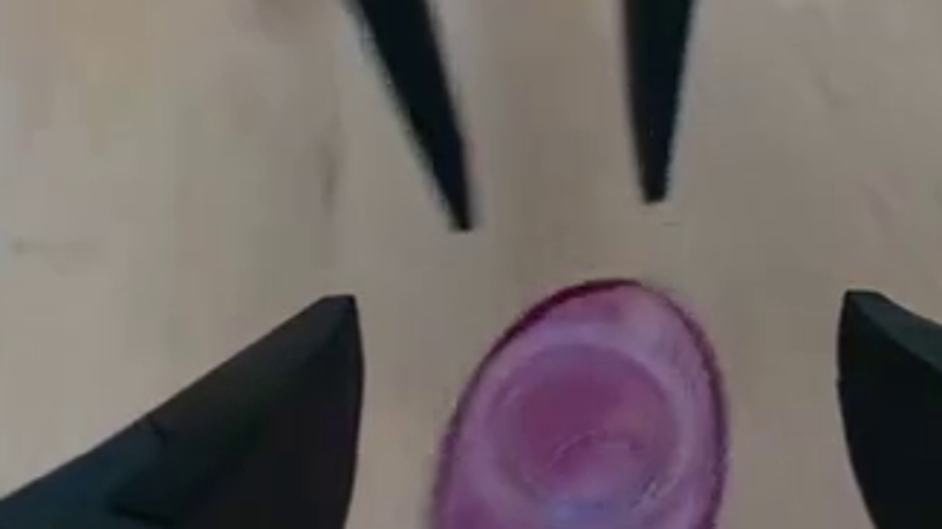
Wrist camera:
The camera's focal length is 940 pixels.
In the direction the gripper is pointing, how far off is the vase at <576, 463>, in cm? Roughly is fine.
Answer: 3 cm
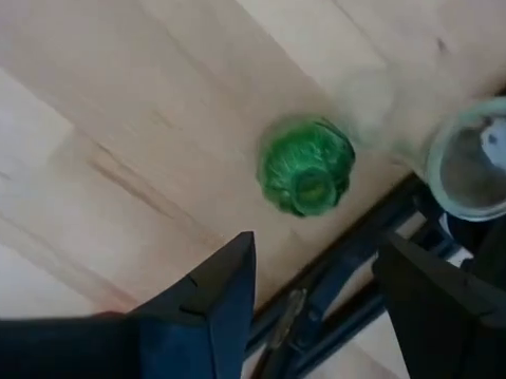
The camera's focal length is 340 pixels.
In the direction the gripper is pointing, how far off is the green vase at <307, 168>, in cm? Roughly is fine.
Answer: 10 cm
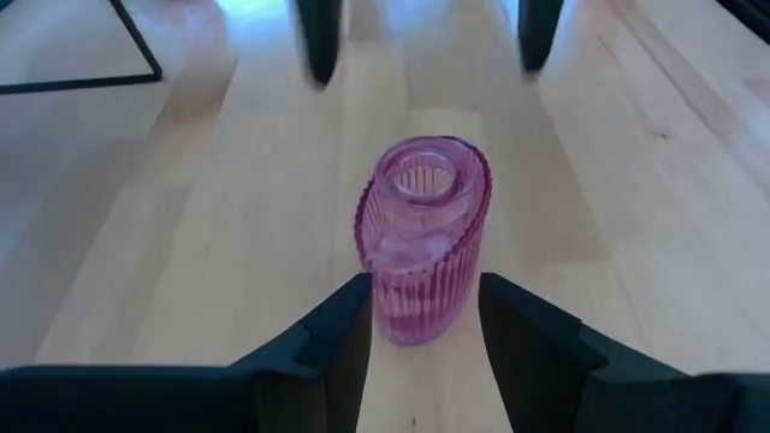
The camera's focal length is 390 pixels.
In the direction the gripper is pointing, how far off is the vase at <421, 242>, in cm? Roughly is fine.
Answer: 2 cm
